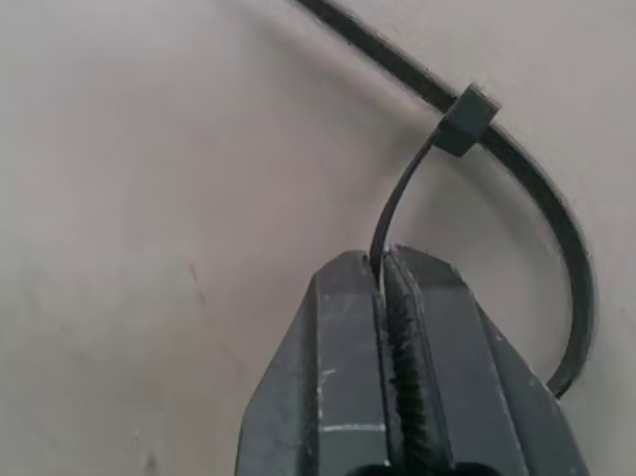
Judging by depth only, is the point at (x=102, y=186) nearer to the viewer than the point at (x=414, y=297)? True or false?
False

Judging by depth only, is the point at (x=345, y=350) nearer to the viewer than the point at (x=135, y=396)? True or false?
True

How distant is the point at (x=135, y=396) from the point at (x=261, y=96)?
Around 54 millimeters.

